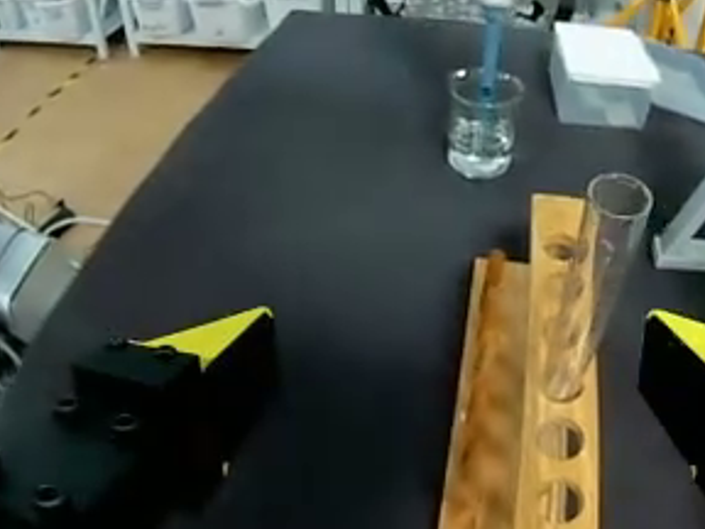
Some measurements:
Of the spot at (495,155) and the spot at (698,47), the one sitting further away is the spot at (698,47).
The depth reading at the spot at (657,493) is 0.8 feet.
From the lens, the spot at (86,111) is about 6.6 feet away.
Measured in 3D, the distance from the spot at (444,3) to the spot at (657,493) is 4.7 feet.
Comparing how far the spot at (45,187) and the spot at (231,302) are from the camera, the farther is the spot at (45,187).
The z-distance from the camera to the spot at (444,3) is 4.5 feet.
